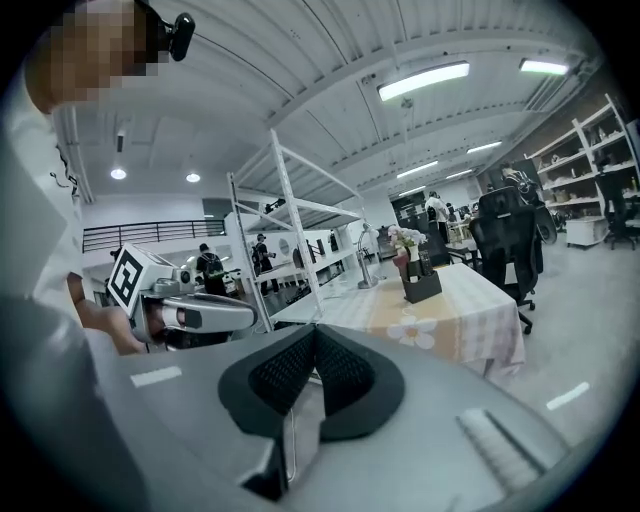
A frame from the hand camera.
From the camera's viewpoint, the farther of point (404, 292) and point (385, 193) is point (385, 193).
Looking through the camera, point (279, 167) is about 0.86 metres away.
Seen from the camera, point (378, 141) lies at a depth of 2.60 metres.
